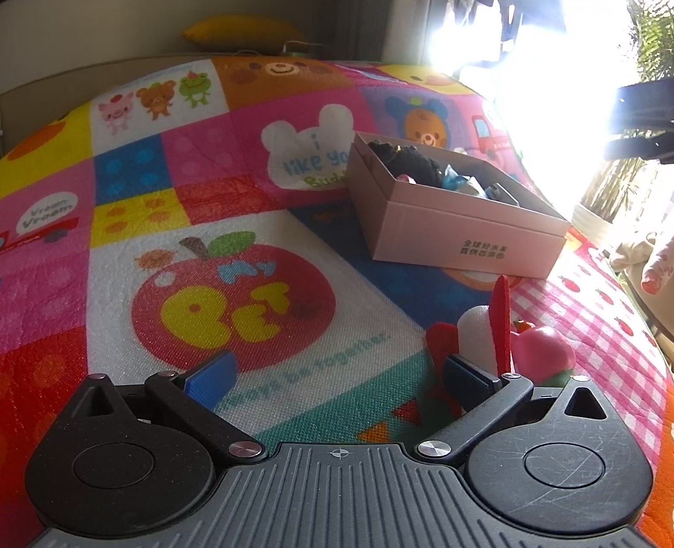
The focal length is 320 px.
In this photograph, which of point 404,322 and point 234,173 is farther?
point 234,173

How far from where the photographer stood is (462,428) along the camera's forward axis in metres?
0.068

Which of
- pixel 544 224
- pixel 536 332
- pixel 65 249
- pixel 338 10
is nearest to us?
pixel 536 332

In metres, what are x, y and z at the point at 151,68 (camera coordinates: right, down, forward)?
(-0.589, -0.655, 0.736)

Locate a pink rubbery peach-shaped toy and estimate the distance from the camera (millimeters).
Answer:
(545, 348), 147 millimeters

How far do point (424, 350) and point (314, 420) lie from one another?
0.275 feet

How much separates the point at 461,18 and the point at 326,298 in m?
2.857

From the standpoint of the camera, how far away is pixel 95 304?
0.165 m

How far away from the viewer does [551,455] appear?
0.049m

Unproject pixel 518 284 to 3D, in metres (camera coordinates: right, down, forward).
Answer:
(0.173, 0.009, 0.272)

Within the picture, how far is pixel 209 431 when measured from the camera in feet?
0.217

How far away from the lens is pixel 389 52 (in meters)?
0.630

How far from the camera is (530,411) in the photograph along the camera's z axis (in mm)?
81

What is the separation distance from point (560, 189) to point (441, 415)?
243.7 centimetres

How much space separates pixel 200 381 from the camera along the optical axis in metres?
0.102

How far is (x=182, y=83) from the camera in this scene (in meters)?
0.356

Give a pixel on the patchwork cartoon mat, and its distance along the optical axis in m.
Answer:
[209, 261], 0.225 m

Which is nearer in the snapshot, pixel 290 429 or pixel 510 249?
pixel 290 429

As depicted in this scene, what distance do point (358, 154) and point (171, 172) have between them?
8.84 inches
